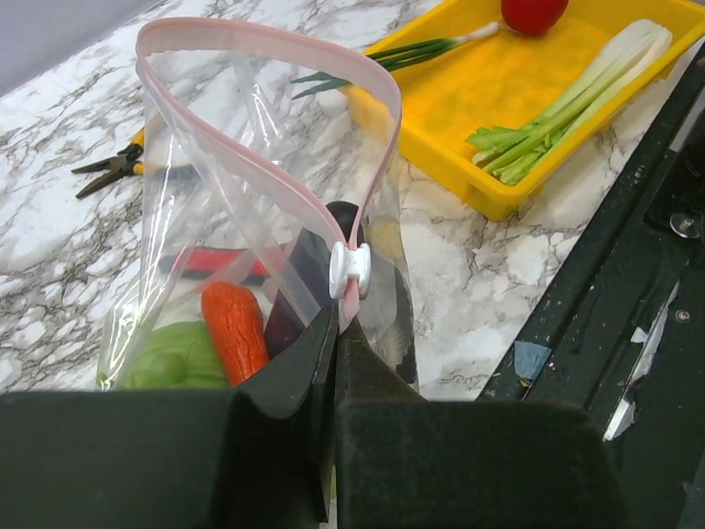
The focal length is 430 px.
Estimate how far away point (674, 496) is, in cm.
30.6
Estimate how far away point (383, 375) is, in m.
0.088
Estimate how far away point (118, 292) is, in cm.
41.8
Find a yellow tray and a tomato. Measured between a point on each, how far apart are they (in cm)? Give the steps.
Yellow tray: pixel (500, 79), depth ≈ 53.1 cm
Tomato: pixel (534, 22), depth ≈ 53.8 cm
Difference in the image plane ≈ 8.9 cm
Depth difference = 53.8 - 53.1 = 0.7 cm
Total distance = sqrt(difference in the image plane^2 + depth difference^2) = sqrt(8.9^2 + 0.7^2) = 8.9 cm
